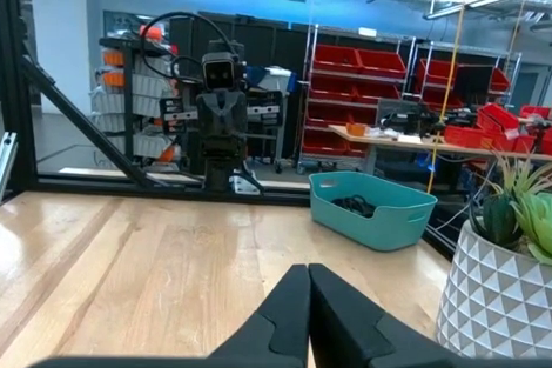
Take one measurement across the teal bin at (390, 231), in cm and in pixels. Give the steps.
Real size ~ 20.4 cm
Edge pixels: (311, 193), (424, 229)
Size in the image = sqrt((424 - 311)**2 + (229 - 193)**2) = 119 px
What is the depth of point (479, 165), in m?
3.608
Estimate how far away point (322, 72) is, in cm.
405.9
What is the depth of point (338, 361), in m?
0.072
